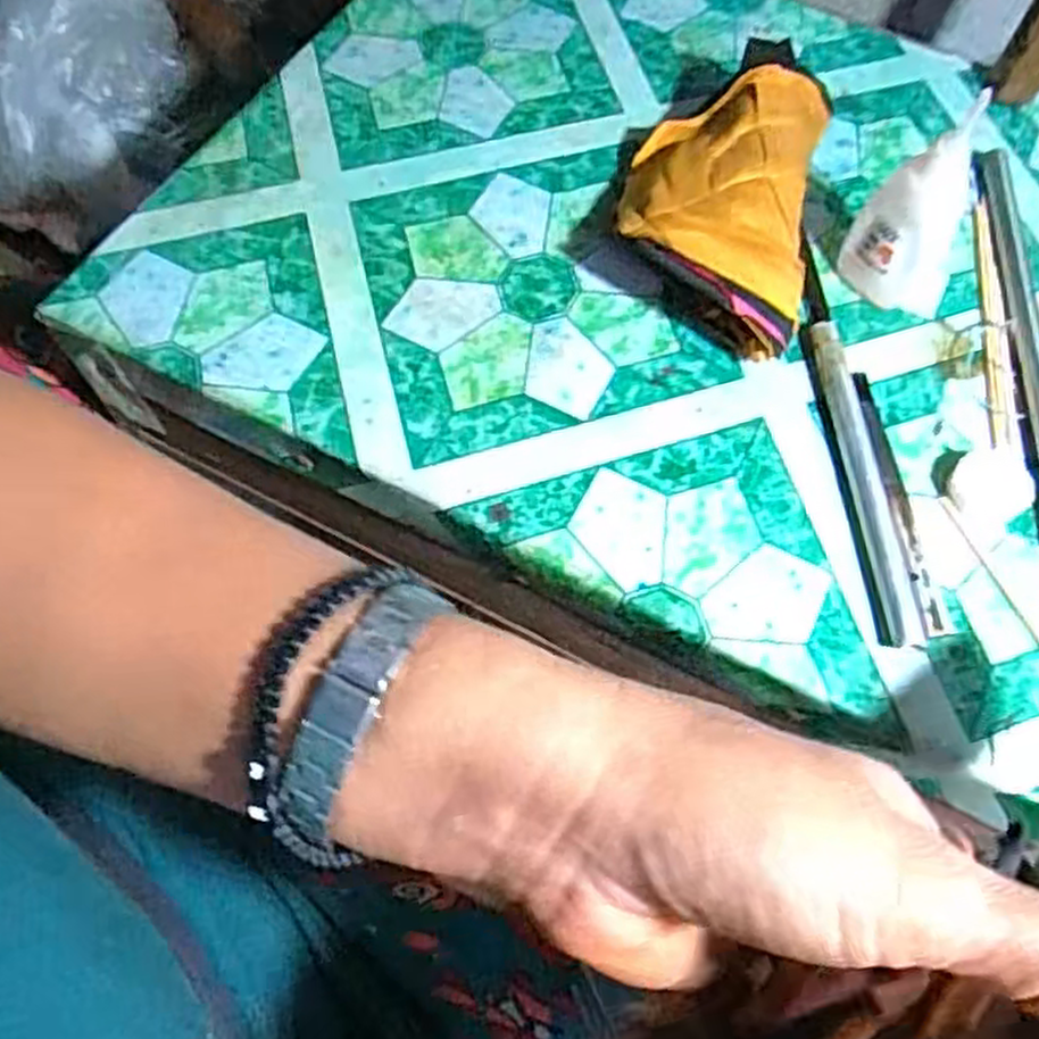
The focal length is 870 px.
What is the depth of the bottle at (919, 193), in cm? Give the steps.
Edges: (988, 86), (924, 318)
Real size ≈ 10.8 cm
Apparent size = √((988 - 924)² + (318 - 86)²) = 241 px
Distance = focal length × real size / apparent size = 870 × 10.8 / 241 = 39.0 cm
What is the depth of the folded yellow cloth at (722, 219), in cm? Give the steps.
Edges: (785, 41), (740, 351)
Real size ≈ 15.1 cm
Apparent size = √((785 - 740)² + (351 - 41)²) = 313 px
Distance = focal length × real size / apparent size = 870 × 15.1 / 313 = 42.0 cm
